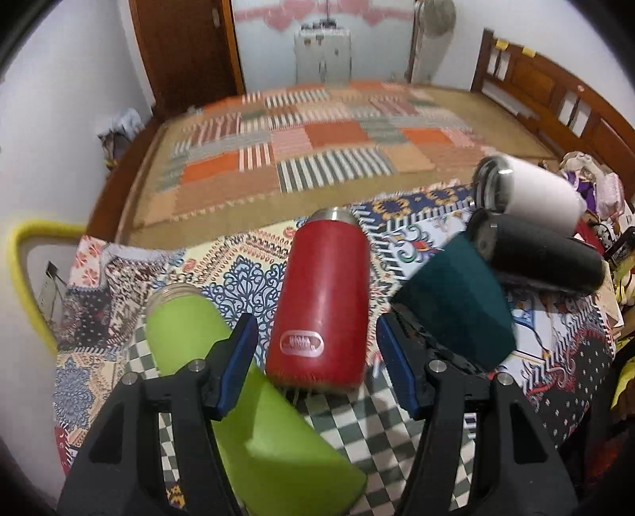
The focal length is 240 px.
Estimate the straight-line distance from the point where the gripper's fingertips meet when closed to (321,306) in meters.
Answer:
0.008

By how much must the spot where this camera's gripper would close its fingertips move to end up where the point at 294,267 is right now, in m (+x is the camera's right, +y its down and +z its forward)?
(-0.015, -0.027, 0.023)

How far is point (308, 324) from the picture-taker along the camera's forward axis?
124 millimetres

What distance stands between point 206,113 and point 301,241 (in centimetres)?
107.2

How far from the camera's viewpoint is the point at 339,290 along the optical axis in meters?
0.138

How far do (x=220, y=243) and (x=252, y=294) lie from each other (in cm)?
7.2

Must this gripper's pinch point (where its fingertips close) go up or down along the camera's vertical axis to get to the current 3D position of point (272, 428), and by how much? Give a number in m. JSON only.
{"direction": "down", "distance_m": 0.049}

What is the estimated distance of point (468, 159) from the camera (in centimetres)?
62.1

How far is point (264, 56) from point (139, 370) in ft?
6.651

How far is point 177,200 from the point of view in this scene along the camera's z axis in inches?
21.70

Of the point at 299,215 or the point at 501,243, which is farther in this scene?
the point at 299,215

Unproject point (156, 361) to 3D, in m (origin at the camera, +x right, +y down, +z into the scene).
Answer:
(-0.104, 0.068, 0.121)

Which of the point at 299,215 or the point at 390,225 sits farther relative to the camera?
the point at 299,215

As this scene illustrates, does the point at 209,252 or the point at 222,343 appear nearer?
the point at 222,343

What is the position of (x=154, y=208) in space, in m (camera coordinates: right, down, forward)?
(-0.444, -0.128, 0.544)

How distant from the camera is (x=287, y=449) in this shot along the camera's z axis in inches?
3.45

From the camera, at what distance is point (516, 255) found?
0.471ft

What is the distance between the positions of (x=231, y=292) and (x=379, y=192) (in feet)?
1.407

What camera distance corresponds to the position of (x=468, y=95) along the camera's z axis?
3.536 feet

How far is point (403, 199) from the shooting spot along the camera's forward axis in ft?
0.848

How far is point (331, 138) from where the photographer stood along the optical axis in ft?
2.187

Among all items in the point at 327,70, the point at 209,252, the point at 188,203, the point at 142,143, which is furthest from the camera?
the point at 327,70

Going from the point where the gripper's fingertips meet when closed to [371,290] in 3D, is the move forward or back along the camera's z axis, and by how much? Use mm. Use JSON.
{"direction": "forward", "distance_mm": 68}

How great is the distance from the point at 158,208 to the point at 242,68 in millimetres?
1572

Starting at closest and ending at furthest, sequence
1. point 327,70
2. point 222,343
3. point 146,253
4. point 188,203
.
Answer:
point 222,343 < point 146,253 < point 188,203 < point 327,70

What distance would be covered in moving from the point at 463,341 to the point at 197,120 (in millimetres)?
1126

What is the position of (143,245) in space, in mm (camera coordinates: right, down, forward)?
(-415, -23, 473)
